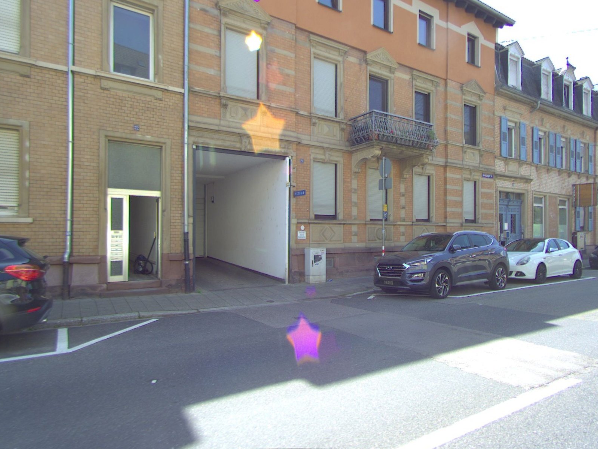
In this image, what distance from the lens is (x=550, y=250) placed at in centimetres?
1256

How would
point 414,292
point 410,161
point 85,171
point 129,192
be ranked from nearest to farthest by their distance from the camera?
1. point 85,171
2. point 129,192
3. point 414,292
4. point 410,161

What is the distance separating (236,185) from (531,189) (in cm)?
1542

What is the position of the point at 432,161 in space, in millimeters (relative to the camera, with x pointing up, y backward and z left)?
(2491, -15059, -5464)

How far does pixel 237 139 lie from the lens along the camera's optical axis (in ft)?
34.0

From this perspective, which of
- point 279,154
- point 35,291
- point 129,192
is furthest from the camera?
point 279,154

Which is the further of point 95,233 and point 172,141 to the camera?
point 172,141

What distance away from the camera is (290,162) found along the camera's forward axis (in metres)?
11.4

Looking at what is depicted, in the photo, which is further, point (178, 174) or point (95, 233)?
point (178, 174)

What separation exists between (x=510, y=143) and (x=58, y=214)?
19342mm

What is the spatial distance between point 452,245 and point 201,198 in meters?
12.2

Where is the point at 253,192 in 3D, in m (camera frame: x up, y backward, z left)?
(1.08, -13.13, 1.63)

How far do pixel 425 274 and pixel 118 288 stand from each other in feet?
24.1

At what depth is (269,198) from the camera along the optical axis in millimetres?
12017

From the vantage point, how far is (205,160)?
481 inches

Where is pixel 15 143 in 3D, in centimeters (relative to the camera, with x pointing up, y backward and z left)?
(166, -789, 608)

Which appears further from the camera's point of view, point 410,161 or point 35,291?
point 410,161

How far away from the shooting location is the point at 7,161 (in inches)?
309

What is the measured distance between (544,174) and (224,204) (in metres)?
17.3

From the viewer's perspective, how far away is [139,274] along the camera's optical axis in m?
10.3

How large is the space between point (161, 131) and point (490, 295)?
29.8 feet

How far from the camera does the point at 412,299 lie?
862cm

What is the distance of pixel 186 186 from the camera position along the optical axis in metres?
9.59
